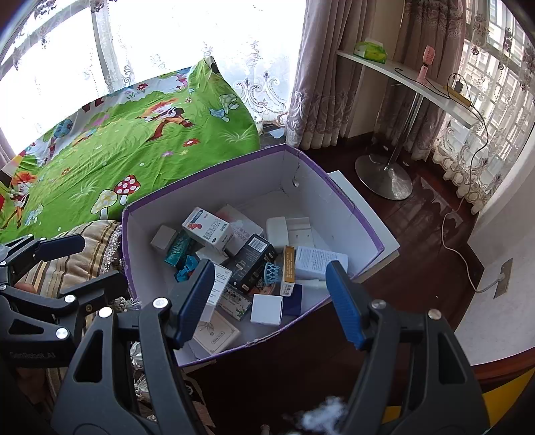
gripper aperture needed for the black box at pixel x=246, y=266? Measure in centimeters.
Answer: Roughly 4.9 centimeters.
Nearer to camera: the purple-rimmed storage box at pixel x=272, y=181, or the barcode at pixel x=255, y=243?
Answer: The barcode.
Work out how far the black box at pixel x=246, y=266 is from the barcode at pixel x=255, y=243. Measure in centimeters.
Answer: Roughly 3.8 centimeters.
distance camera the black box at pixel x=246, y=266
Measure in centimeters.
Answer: Roughly 28.0 centimeters.
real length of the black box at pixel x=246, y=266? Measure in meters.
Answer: Roughly 0.086 meters.
